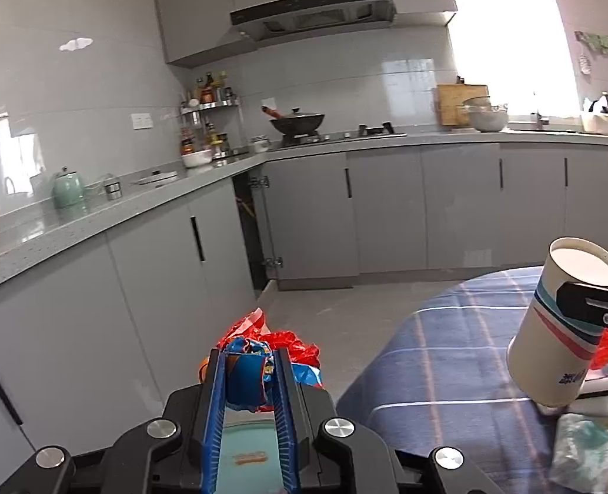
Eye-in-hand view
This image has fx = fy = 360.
Check whether the distance from the camera to the point at (x=463, y=180) is below 4.2 feet. Reply YES or NO.
NO.
From this vantage point, how far off is the point at (x=344, y=201) in feet?
Maybe 6.1 feet.
So how far away from us is the point at (x=204, y=127) in this picture in feet?
The camera is 7.4 feet from the point at (x=204, y=127).
